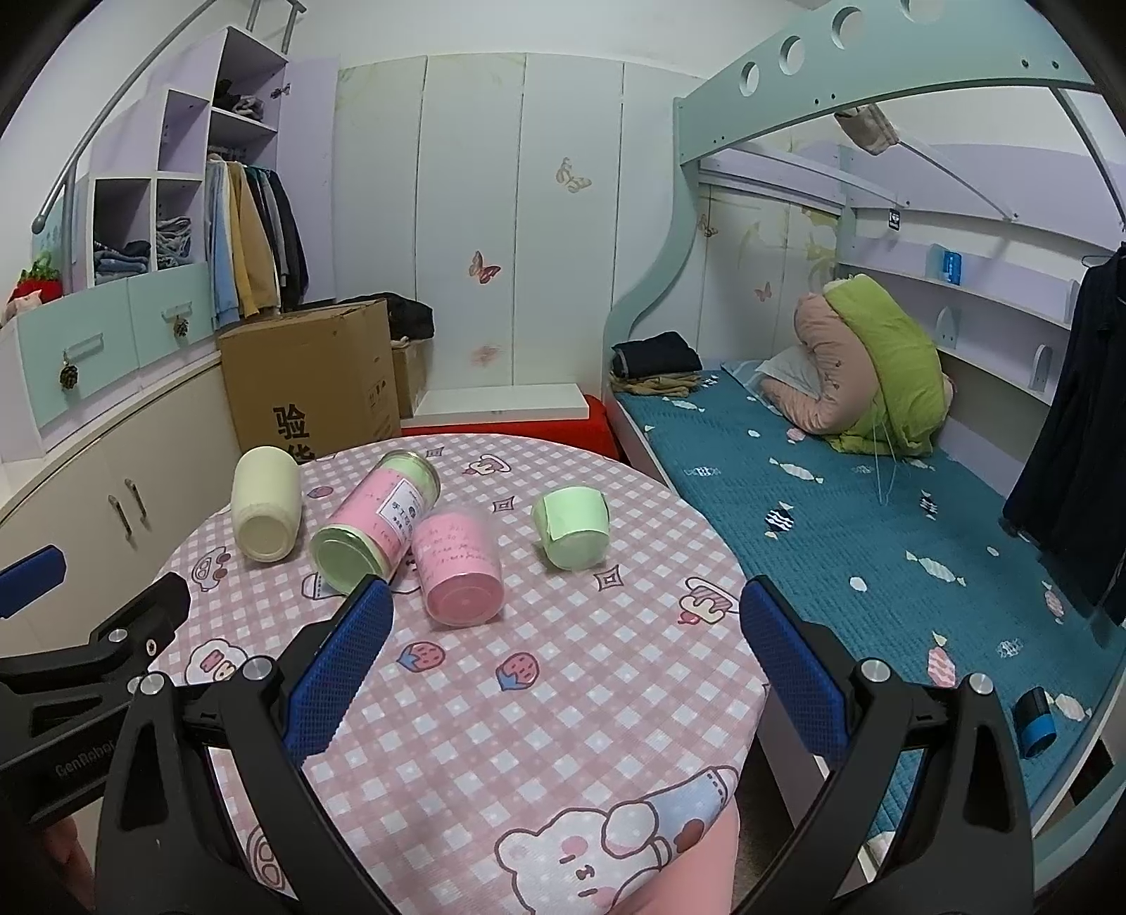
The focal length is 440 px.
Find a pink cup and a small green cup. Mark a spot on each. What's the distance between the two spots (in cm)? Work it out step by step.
Pink cup: pixel (455, 551), depth ≈ 28.1 cm
Small green cup: pixel (572, 516), depth ≈ 32.7 cm
Offset across the image ≈ 8.1 cm
Depth offset = 32.7 - 28.1 = 4.6 cm
Straight-line distance = √(offset across the image² + depth offset²) = √(8.1² + 4.6²) = 9.3 cm
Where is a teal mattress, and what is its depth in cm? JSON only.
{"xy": [920, 583], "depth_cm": 64.1}
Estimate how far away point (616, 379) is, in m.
1.623
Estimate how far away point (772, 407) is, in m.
1.524
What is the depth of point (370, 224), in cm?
140.9
